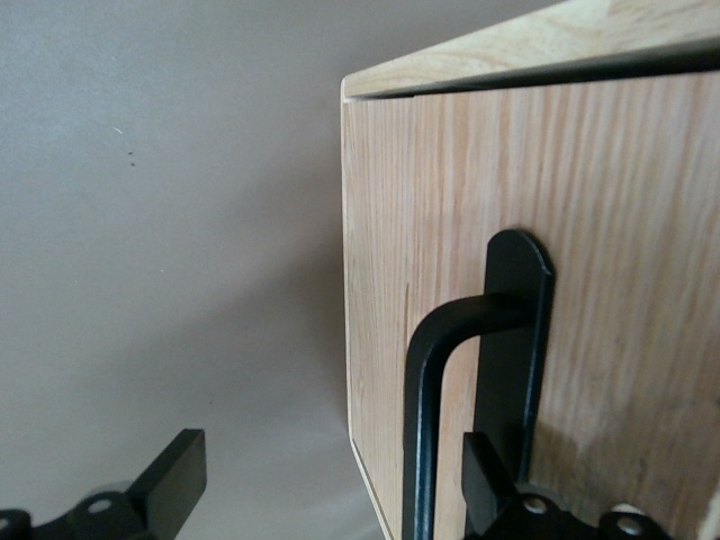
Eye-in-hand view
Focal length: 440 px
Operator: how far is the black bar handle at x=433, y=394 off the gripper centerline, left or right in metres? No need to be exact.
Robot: Approximately 0.03 m to the right.
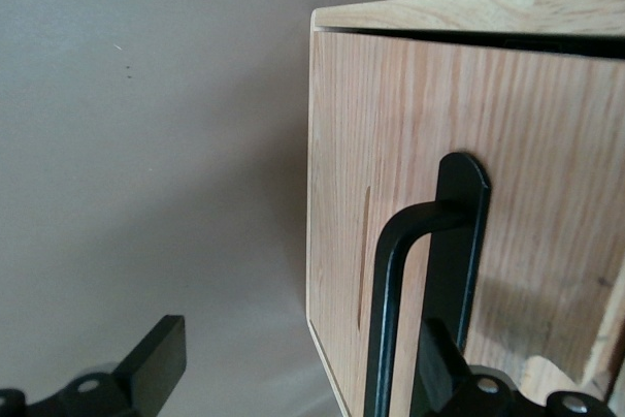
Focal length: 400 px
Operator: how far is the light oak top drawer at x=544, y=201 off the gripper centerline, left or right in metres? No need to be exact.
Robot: Approximately 0.07 m to the right.
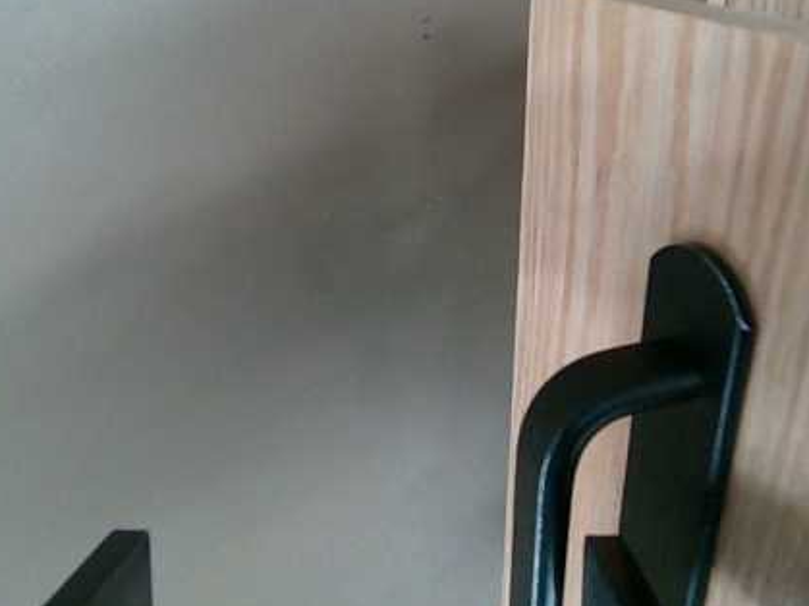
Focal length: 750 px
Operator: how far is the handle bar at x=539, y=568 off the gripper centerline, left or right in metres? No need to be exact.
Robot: Approximately 0.04 m to the right.
